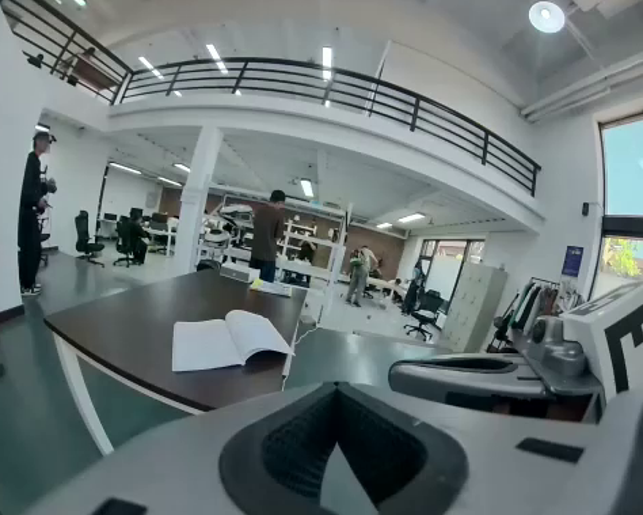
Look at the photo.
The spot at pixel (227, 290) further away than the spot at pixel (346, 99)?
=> nope
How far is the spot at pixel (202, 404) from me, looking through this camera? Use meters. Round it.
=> 0.3 meters
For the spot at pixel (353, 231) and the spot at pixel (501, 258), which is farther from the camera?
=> the spot at pixel (353, 231)
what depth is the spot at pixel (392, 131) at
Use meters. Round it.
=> 2.4 meters
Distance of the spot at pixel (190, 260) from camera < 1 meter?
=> nope
